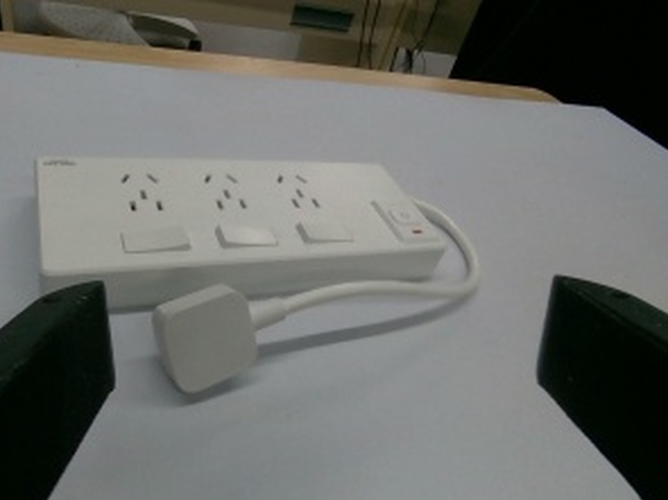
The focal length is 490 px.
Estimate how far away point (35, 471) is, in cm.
7.3
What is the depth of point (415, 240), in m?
0.276
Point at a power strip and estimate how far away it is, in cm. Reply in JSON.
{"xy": [161, 227], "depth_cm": 23.3}
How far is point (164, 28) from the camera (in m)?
2.069
